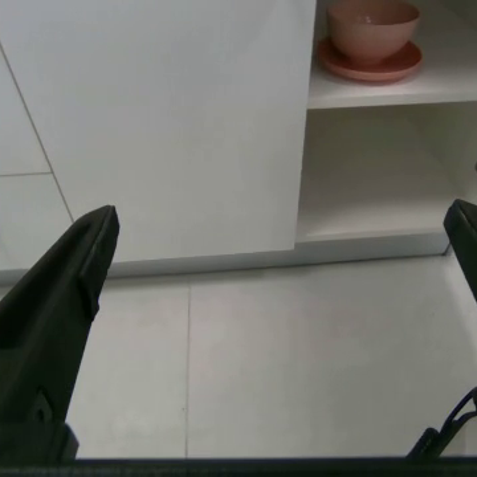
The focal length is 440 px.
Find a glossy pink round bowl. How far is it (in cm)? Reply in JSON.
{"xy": [371, 25], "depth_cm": 62.6}
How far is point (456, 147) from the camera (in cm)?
89.3
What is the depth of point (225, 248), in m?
0.786
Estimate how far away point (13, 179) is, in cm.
66.2
